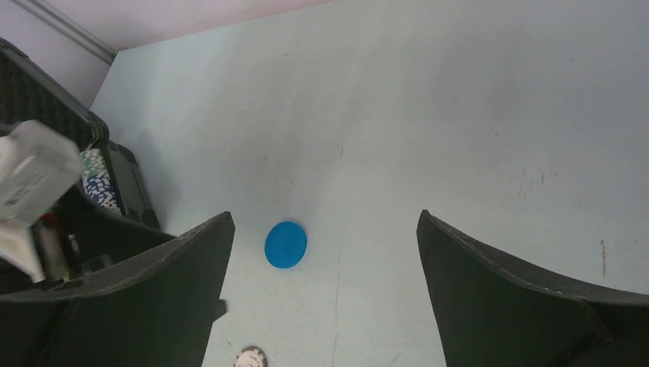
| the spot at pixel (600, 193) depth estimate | 24.5 cm |
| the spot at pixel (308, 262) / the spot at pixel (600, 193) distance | 25.3 cm |
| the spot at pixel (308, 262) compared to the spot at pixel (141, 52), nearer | the spot at pixel (308, 262) |
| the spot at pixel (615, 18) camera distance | 28.6 cm |
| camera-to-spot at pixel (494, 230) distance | 26.9 cm |
